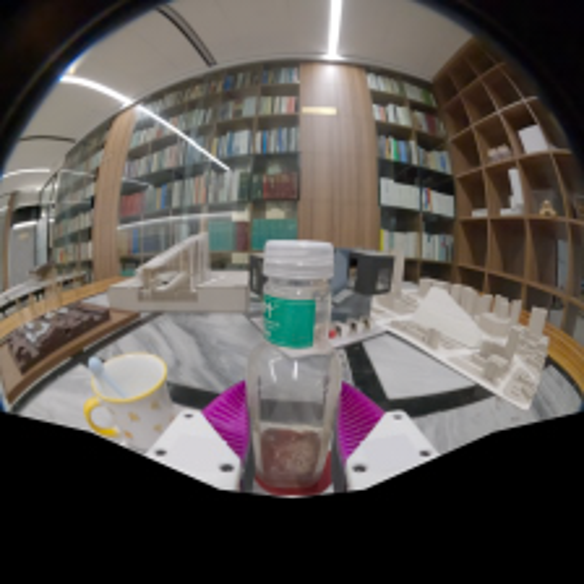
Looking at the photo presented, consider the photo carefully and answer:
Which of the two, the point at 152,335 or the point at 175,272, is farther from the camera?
the point at 175,272

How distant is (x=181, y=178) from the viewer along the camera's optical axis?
206.5cm

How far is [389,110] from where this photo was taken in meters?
1.676

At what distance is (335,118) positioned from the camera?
1768mm

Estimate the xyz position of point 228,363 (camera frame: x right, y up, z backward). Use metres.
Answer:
(-0.121, -0.137, -0.404)

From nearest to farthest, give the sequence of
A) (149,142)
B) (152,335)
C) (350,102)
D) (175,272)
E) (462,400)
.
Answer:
(462,400)
(152,335)
(175,272)
(350,102)
(149,142)

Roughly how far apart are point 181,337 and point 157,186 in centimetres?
243.1

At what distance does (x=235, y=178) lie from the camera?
1.990 meters

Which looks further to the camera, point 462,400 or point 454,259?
point 454,259

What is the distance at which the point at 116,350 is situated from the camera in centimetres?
38.6

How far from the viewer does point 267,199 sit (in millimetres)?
2021

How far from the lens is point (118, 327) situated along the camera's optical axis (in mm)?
500

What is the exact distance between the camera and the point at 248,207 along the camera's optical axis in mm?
2055

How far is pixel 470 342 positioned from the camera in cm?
42.2

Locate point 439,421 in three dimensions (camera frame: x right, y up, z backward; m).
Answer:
(0.206, -0.182, -0.227)

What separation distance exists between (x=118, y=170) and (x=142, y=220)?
98.5 centimetres

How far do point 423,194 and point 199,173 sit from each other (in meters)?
2.322

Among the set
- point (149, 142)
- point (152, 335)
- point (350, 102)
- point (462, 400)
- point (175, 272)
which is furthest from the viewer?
point (149, 142)

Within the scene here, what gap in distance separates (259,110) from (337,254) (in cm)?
228.0

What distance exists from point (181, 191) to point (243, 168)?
727mm

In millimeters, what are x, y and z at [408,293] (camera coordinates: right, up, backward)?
(553, -10, -995)

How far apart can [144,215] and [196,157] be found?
0.911 m

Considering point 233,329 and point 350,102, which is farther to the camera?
point 350,102
